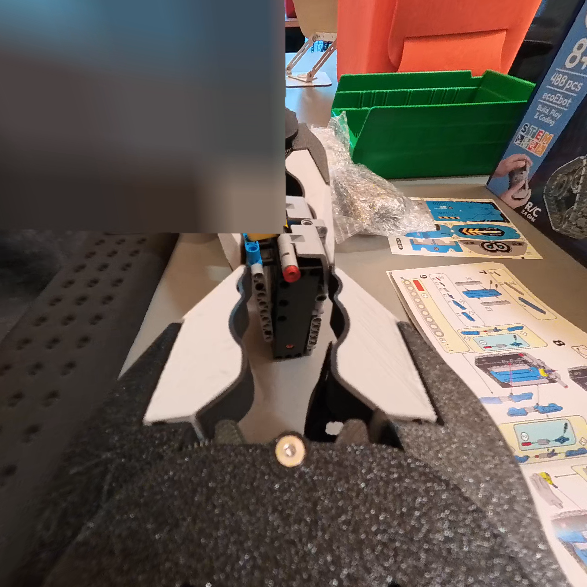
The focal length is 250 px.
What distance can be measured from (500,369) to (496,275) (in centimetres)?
12.7

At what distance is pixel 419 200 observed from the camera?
36.4cm

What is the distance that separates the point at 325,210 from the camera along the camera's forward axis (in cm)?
17.5

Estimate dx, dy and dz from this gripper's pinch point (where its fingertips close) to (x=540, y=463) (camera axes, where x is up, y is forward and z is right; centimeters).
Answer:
(-12.1, 0.1, 15.5)

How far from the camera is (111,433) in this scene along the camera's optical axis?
58mm

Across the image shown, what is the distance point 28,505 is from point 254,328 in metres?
0.167

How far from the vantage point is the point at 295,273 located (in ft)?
0.399

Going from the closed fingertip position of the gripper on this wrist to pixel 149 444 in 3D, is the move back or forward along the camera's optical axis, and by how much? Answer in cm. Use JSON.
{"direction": "back", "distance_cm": 9.6}

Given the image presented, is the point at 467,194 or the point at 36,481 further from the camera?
the point at 467,194

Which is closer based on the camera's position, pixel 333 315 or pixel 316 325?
pixel 333 315

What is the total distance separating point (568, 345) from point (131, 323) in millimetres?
364

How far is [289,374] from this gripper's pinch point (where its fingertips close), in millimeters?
93

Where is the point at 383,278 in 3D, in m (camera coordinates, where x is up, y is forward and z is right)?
(0.016, 0.266, 0.097)

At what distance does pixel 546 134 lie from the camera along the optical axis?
0.288 meters

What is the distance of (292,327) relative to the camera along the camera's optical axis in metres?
0.166

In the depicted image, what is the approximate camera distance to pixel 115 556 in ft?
0.127

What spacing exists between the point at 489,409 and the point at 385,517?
16.8 cm

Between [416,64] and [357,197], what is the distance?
38.7 cm

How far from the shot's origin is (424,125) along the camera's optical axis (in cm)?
33.9

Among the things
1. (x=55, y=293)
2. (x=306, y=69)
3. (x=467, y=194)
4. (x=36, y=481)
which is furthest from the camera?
(x=306, y=69)

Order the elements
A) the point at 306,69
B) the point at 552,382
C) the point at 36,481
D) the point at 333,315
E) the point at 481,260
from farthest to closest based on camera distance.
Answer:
1. the point at 306,69
2. the point at 481,260
3. the point at 552,382
4. the point at 36,481
5. the point at 333,315

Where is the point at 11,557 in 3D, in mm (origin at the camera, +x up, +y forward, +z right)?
(-135, 125, -143)

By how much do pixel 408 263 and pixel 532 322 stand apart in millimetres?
117

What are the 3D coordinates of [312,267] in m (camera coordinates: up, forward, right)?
(0.014, 0.129, 0.010)

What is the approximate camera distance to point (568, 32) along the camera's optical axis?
0.836ft

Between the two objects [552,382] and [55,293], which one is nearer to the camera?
[552,382]

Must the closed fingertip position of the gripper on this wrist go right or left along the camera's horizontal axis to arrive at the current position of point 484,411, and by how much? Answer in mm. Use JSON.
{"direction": "right", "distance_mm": 49}
